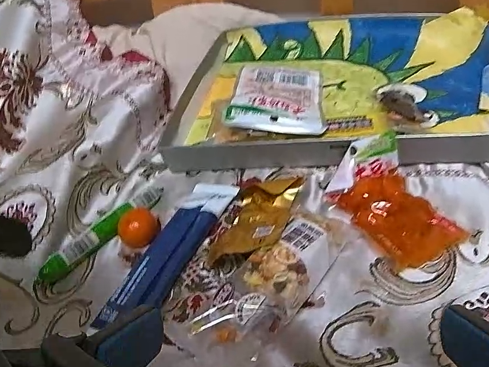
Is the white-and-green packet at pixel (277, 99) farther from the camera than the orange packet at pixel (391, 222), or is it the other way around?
the white-and-green packet

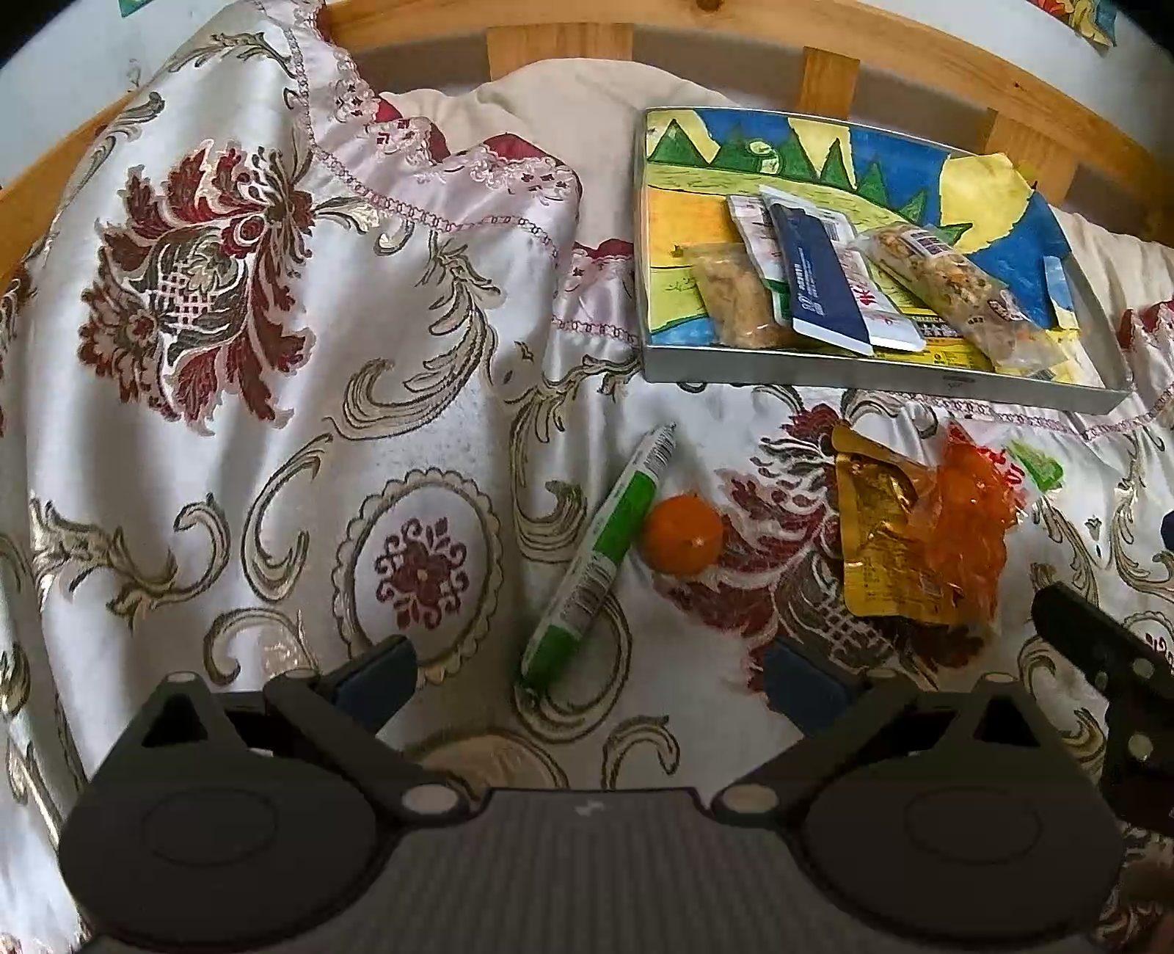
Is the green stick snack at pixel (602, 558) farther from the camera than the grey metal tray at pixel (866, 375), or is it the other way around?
the grey metal tray

